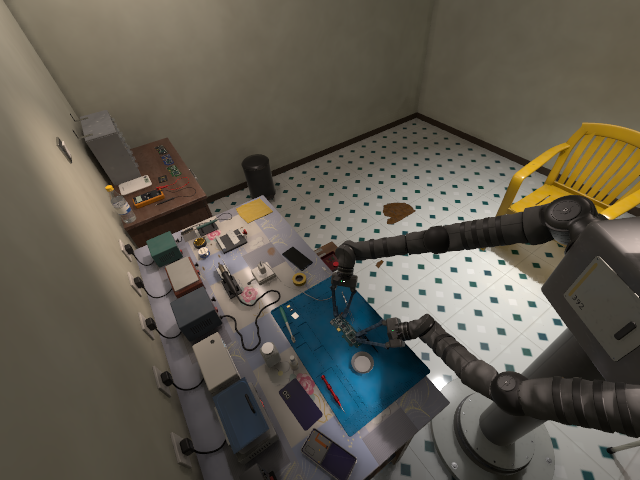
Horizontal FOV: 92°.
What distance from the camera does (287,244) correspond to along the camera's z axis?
1572 millimetres

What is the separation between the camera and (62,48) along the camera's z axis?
1866 mm

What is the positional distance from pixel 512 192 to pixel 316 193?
162.3 cm

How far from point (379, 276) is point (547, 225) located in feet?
4.797

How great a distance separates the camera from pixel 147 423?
75.6 cm

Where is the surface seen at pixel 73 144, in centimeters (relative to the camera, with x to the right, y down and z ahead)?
(-121.3, -47.0, 153.4)

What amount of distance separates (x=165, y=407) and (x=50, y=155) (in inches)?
36.96

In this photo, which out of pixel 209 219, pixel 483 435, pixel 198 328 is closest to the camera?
pixel 198 328

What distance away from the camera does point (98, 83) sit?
6.728 ft

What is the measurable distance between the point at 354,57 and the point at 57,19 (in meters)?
2.242

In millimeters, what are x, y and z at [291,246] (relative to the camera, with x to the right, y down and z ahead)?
(-143, 33, 1560)

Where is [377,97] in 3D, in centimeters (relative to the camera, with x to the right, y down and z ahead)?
(63.1, -156.4, 342.1)

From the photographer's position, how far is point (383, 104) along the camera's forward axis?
3.527m

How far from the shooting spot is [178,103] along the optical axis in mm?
2378

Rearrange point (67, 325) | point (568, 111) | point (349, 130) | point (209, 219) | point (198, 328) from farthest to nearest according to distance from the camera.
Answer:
point (349, 130) > point (568, 111) > point (209, 219) > point (198, 328) > point (67, 325)

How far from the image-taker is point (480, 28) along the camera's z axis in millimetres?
2860

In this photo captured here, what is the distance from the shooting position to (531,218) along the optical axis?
0.860 m

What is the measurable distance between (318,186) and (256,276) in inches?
71.99

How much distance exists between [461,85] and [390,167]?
1148mm

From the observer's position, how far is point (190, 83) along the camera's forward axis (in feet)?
7.694

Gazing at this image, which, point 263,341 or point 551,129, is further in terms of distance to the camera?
point 551,129

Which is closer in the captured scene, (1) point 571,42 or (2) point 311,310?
(2) point 311,310

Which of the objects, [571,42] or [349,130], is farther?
[349,130]
